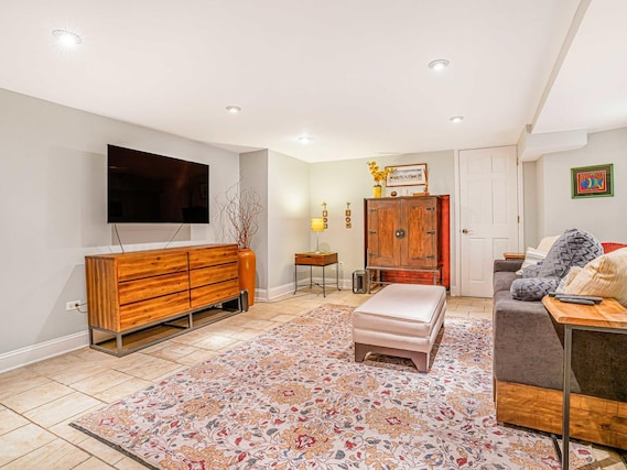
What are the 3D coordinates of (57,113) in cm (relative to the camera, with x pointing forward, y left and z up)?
(316, 234, 111)

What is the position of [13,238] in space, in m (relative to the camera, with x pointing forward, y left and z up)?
(2.87, 2.49, -0.03)

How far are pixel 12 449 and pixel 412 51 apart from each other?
10.7 feet

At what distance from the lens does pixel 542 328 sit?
1.71 metres

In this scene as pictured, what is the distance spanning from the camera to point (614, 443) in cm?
159

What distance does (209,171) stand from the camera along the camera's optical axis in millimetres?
4839

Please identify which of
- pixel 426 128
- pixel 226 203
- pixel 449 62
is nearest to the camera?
pixel 449 62

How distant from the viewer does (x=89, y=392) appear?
2.40m

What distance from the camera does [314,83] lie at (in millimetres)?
2755

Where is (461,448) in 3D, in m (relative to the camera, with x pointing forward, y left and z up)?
(1.68, -0.74, -1.08)

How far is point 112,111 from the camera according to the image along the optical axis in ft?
11.1

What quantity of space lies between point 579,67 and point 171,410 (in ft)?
11.4

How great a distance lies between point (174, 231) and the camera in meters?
4.31

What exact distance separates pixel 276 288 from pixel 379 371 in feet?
9.43

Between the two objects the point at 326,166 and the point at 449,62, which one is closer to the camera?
the point at 449,62

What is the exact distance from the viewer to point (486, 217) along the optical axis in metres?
5.05

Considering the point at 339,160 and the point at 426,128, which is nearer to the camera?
the point at 426,128

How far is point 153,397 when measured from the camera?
2.27 m

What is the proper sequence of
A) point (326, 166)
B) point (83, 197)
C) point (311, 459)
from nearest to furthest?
point (311, 459) → point (83, 197) → point (326, 166)

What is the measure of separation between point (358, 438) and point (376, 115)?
295 centimetres

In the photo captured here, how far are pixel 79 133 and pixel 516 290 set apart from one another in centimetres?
393

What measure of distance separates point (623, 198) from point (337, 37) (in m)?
3.73
